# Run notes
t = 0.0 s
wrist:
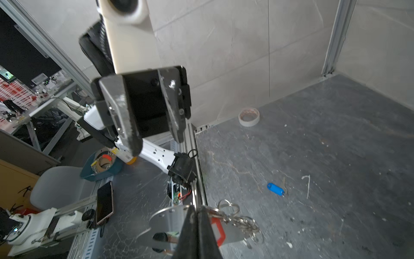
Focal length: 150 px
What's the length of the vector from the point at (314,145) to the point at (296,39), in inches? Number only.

16.8

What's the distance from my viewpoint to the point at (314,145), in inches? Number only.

19.5

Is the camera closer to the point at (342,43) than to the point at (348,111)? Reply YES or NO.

NO.

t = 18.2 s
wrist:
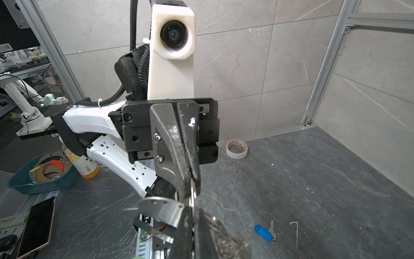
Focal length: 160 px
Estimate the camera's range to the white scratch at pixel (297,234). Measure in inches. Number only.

18.2

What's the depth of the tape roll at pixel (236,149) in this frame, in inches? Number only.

28.0

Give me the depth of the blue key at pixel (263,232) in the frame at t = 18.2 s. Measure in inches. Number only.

18.2

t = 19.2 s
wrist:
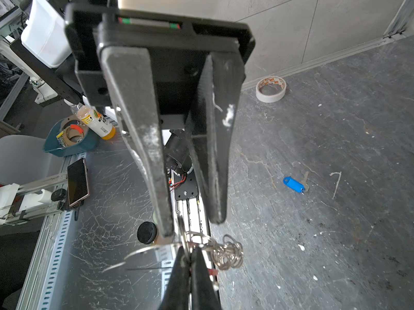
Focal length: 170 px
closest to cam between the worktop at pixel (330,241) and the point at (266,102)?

worktop at pixel (330,241)

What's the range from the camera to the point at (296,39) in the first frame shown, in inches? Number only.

24.2

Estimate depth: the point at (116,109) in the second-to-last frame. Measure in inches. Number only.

12.2

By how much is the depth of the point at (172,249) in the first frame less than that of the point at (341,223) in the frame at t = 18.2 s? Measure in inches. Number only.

3.9

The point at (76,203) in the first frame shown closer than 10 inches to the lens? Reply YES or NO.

NO.

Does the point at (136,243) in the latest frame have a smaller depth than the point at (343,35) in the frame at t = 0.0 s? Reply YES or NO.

YES.

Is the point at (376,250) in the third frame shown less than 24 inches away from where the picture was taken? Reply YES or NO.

YES.

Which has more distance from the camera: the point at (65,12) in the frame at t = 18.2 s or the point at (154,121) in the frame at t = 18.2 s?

point at (65,12) in the frame at t = 18.2 s

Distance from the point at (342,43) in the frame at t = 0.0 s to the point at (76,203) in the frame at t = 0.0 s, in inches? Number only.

55.0

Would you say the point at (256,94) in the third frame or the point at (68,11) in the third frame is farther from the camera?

point at (256,94) in the third frame

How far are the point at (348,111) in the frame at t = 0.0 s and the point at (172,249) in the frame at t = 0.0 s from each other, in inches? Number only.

28.8

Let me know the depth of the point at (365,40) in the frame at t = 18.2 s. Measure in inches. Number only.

24.0

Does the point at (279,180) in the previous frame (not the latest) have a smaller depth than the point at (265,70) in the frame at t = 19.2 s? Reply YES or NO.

YES.

